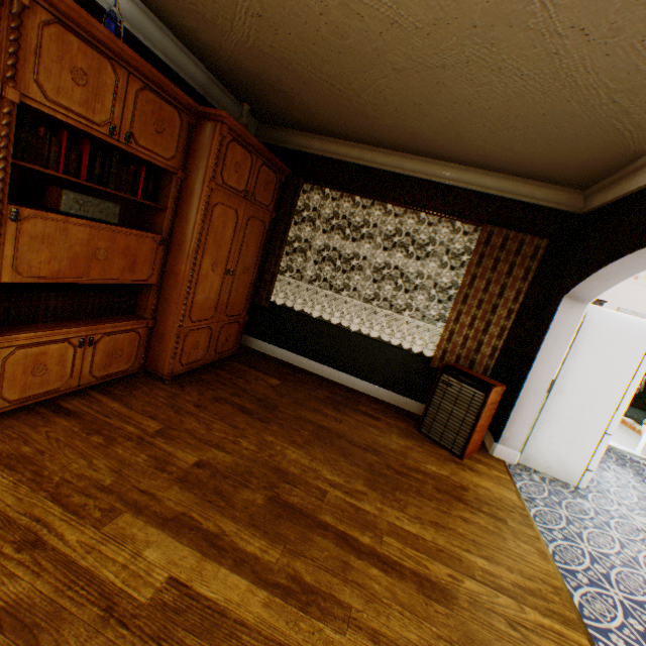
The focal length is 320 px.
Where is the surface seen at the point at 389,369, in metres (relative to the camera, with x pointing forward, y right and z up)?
(4.57, 0.93, -0.66)

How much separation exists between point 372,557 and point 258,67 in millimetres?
4163

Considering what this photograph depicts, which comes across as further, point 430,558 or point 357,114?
point 357,114

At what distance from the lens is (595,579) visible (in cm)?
240

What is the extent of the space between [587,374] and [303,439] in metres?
3.28

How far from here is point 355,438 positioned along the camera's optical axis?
336 centimetres

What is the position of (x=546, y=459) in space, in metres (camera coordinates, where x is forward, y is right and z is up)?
(3.86, 2.67, -1.64)

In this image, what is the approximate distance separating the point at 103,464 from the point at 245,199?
108 inches

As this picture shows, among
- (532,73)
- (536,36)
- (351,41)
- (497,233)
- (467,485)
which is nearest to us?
(536,36)

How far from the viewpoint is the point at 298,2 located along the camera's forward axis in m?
2.14

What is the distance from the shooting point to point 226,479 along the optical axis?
7.47 ft

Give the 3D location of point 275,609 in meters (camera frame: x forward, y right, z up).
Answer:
(1.56, -0.23, -1.39)

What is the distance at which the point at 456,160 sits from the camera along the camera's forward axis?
3840 millimetres

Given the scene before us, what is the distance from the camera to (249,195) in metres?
3.57

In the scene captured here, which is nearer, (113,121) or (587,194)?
(113,121)

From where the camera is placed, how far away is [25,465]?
192 centimetres

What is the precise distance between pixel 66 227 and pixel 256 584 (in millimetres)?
2474

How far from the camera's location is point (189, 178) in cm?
296

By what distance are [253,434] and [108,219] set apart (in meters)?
2.09

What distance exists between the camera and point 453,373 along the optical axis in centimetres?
377

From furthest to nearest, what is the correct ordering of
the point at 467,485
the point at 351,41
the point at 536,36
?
the point at 467,485 > the point at 351,41 > the point at 536,36

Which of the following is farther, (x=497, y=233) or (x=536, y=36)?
(x=497, y=233)

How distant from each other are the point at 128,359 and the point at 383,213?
3.55 meters
